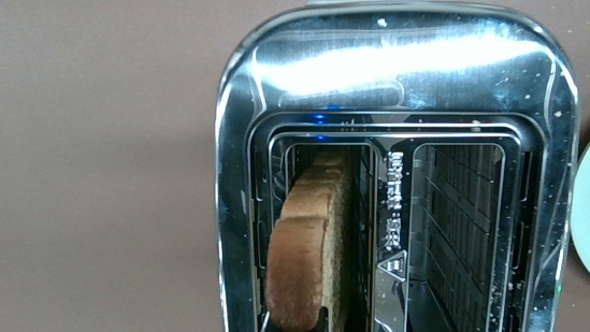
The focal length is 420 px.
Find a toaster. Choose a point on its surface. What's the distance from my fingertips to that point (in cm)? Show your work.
Where the fingertips would meet: pixel (296, 330), depth ≈ 16.4 cm
Toaster: pixel (449, 98), depth ≈ 16.1 cm
Forward = object depth - fingertip depth = 16.1 - 16.4 = -0.3 cm
Right of the fingertips ≈ 5.9 cm
Down from the fingertips ≈ -9.1 cm
Total distance = sqrt(forward^2 + right^2 + down^2) = sqrt((-0.3)^2 + 5.9^2 + (-9.1)^2) = 10.8 cm
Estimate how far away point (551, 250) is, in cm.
17.8
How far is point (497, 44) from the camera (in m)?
0.16
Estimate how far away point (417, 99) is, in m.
0.16
